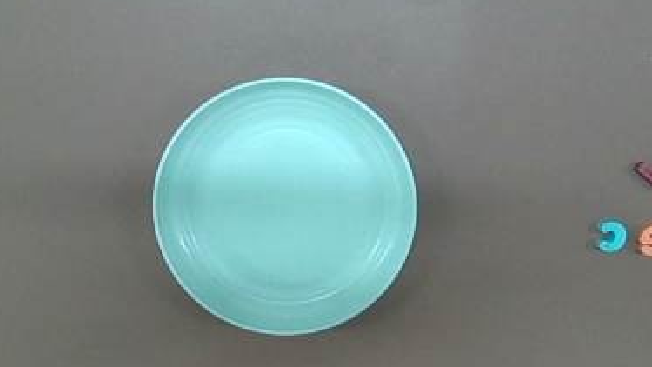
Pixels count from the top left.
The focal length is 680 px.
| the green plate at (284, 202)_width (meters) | 0.20 |
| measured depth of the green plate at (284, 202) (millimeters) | 527 |
